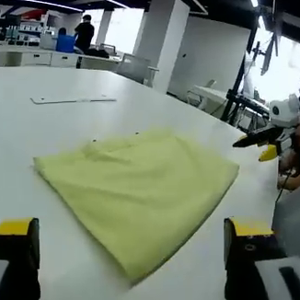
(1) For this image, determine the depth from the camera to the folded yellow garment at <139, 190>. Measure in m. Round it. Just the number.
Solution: 0.27
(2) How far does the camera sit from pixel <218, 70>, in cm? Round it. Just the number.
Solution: 445
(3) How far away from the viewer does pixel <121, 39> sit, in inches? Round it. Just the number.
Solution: 204
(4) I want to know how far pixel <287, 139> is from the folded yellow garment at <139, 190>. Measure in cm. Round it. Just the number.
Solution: 36
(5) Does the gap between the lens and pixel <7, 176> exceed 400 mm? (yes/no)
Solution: No
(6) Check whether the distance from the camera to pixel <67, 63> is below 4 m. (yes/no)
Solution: Yes
